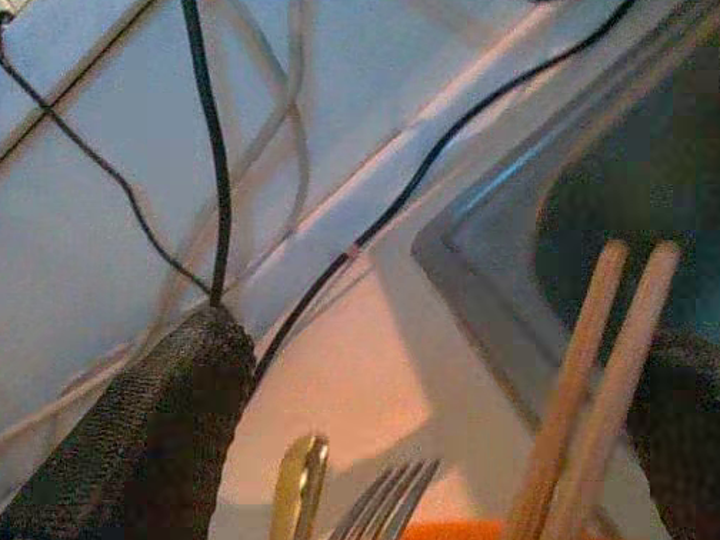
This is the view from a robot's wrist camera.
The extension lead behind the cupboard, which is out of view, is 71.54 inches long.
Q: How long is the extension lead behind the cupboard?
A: The extension lead is 71.54 inches long.
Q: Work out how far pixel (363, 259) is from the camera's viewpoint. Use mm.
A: Roughly 407 millimeters from the viewpoint.
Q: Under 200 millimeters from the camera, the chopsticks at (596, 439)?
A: yes
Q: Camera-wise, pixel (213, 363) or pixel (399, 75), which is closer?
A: The nearer one is pixel (213, 363).
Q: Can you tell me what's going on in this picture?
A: Two wooden chopsticks, a fork and a gold-coloured handle stick up between dark textured gripper fingers, with a pale counter, a sink edge and several cables behind them.
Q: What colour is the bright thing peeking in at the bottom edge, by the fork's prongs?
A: Orange
